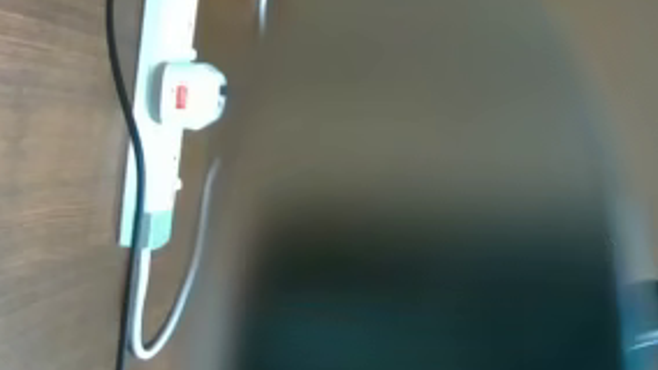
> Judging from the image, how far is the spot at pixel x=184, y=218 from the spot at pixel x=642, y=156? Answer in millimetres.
574 mm
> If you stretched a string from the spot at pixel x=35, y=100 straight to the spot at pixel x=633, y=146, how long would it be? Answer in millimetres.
734 mm
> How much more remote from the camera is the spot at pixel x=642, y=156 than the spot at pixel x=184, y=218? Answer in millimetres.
199 mm
